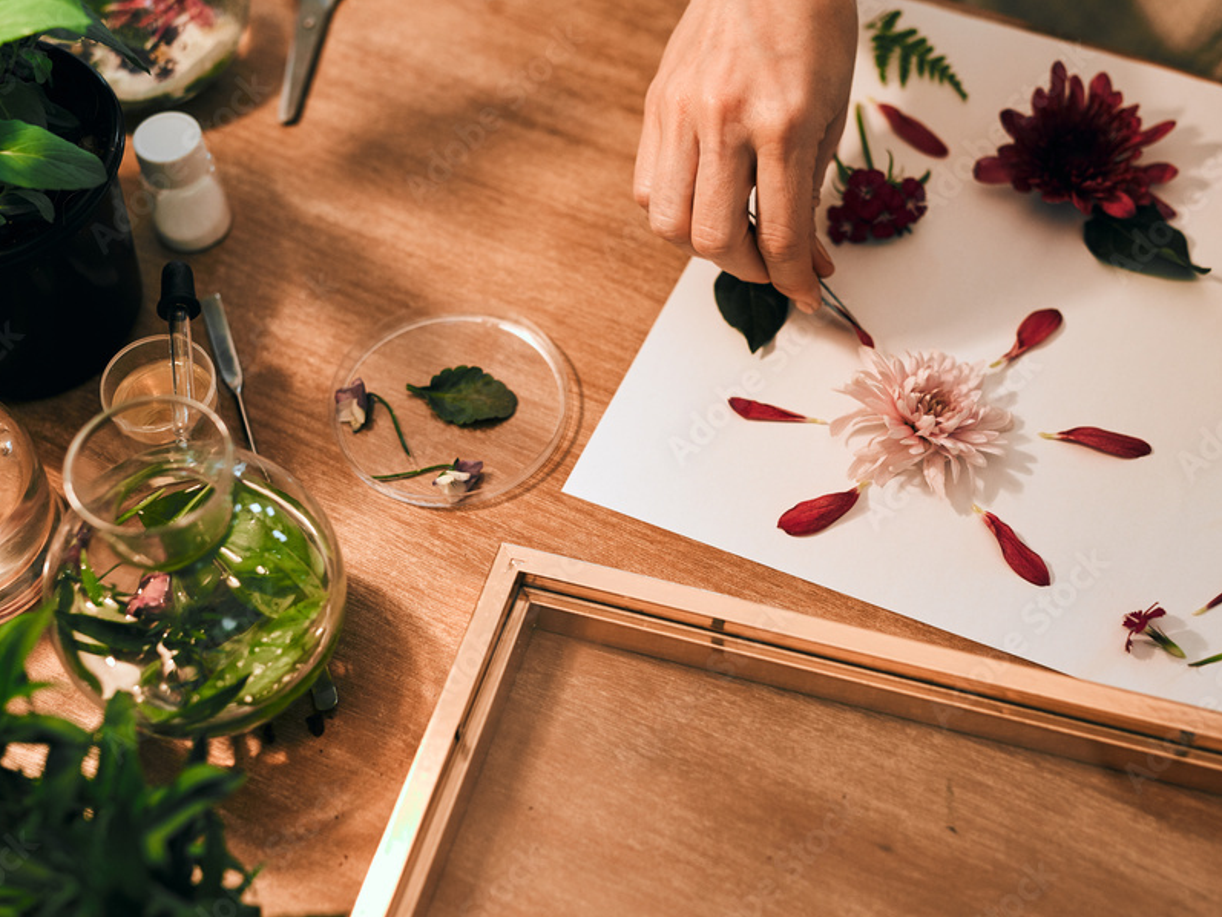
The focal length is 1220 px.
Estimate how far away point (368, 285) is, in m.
0.485
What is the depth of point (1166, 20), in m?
0.591
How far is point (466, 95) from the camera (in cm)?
54.2
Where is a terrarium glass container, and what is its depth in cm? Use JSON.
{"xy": [190, 572], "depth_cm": 33.8}
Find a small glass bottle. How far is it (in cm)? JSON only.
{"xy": [181, 181], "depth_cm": 46.8}
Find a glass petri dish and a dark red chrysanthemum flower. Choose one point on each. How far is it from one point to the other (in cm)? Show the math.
Glass petri dish: at (445, 439), depth ≈ 44.6 cm
Dark red chrysanthemum flower: at (1080, 149), depth ≈ 48.7 cm
Gap in the image plane ≈ 27.4 cm
Depth gap = 48.7 − 44.6 = 4.1 cm
Straight-line distance = √(gap in the image plane² + depth gap²) = √(27.4² + 4.1²) = 27.7 cm
